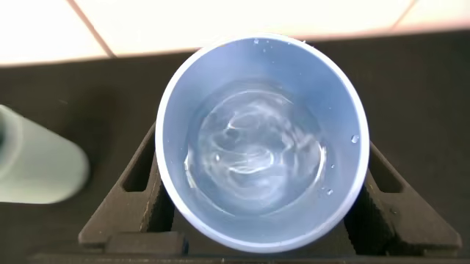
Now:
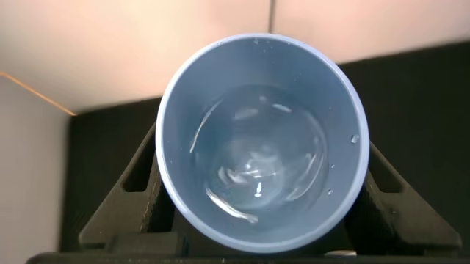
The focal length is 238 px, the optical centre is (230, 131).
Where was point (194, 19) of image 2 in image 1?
out of view
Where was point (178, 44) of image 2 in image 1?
out of view
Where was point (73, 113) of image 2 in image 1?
out of view
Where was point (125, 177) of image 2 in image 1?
on the gripper
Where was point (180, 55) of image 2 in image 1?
out of view
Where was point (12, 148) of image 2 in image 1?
out of view
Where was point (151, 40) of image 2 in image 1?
out of view
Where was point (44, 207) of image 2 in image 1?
out of view
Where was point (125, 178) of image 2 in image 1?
on the gripper
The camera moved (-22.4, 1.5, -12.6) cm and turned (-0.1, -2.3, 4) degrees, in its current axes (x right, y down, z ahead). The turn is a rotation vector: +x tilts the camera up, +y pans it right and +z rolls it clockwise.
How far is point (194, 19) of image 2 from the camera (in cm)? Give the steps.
Match in image 1: out of view, so can't triangulate
Estimated depth ≈ 32.2 cm
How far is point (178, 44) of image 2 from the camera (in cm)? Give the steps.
Match in image 1: out of view, so can't triangulate
Estimated depth ≈ 35.6 cm
